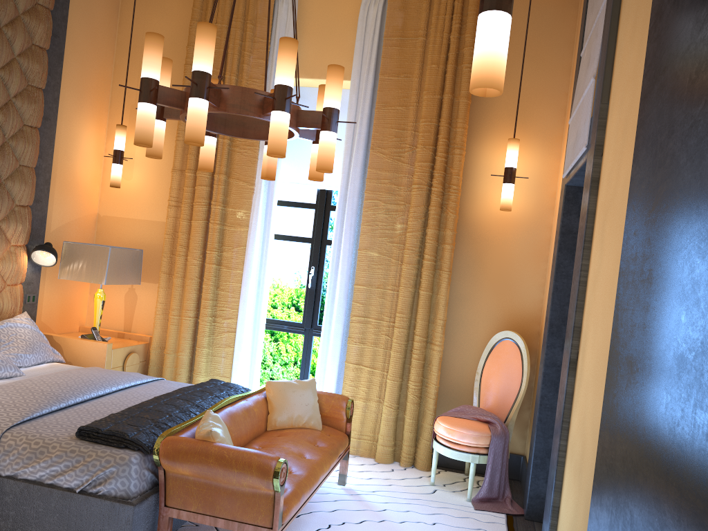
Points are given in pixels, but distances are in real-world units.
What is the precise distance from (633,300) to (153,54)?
2.60 meters

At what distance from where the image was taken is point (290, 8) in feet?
16.5

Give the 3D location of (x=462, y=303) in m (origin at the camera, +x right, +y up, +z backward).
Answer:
(0.85, -0.20, -4.83)

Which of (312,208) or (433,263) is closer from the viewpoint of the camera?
(433,263)

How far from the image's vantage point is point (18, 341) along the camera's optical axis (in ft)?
13.9

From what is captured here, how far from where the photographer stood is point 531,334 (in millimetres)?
4717

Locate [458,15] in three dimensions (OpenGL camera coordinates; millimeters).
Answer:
(794, 1992, -4646)

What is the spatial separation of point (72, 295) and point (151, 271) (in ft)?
2.25

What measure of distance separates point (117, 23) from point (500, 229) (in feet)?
12.5

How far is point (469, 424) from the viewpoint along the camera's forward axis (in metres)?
4.19

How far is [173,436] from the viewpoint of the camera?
285cm

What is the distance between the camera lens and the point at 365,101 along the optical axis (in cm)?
486

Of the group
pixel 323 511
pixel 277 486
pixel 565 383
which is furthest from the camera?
pixel 323 511

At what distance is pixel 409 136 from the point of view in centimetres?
477

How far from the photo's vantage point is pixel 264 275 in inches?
200

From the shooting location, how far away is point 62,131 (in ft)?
16.2

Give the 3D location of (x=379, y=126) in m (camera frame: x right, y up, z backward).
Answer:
(0.20, 1.20, -4.82)

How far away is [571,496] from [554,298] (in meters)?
1.56

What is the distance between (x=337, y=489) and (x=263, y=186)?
2441 millimetres

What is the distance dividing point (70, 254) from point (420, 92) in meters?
3.00

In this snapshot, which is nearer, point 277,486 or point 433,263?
point 277,486

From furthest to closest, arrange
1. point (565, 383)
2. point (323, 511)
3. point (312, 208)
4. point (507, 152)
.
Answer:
point (312, 208)
point (507, 152)
point (323, 511)
point (565, 383)

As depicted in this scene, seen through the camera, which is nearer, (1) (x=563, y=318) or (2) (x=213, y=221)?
(1) (x=563, y=318)
